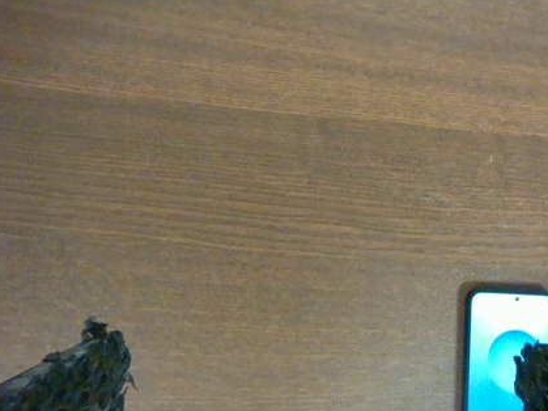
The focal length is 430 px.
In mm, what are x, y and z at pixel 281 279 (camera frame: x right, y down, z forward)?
(7, 54, 312)

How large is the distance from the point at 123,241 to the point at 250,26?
0.19m

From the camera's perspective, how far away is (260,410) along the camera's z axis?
300mm

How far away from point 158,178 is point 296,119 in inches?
4.32

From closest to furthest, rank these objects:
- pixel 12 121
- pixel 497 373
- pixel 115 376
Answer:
pixel 115 376
pixel 497 373
pixel 12 121

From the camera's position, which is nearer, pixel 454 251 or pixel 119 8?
pixel 454 251

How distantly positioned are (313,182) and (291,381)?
0.14 meters

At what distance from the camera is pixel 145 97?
329 millimetres

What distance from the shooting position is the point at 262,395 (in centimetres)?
30.2

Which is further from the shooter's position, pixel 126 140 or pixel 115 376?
pixel 126 140

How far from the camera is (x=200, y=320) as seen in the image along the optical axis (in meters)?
0.31

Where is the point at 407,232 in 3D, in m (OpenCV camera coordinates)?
(0.103, 0.021, 0.315)

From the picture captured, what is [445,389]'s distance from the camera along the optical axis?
0.986 ft

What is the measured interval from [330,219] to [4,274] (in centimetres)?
22.7

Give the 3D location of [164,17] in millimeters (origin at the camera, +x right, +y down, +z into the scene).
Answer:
(-81, -142, 336)

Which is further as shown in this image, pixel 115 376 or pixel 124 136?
pixel 124 136

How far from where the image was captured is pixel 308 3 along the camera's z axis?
0.34 metres

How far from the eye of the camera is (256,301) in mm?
310

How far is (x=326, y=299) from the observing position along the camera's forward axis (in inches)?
12.20

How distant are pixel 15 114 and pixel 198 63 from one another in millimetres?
133

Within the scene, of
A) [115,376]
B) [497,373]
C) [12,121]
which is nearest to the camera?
[115,376]

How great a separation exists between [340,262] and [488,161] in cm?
14.5

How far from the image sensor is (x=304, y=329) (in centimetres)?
30.7
